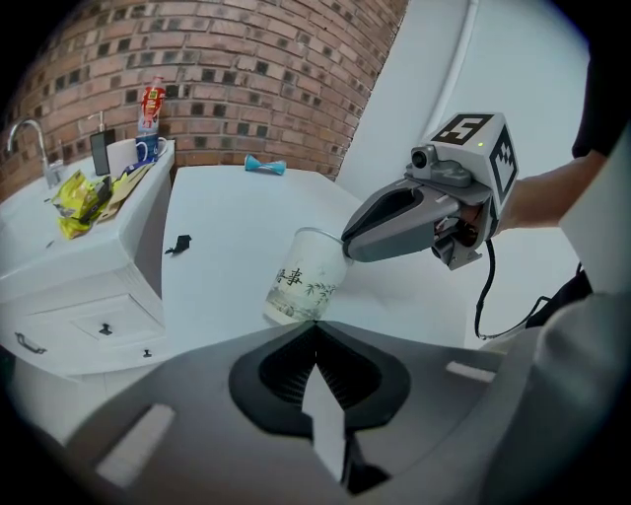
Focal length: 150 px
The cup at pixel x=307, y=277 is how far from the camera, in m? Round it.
0.13 meters
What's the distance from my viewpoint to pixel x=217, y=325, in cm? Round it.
13 centimeters
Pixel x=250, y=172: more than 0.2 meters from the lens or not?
Yes
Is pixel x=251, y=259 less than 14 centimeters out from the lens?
No
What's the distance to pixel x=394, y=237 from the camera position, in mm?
108 millimeters
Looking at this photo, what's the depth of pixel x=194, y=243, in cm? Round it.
19 centimeters
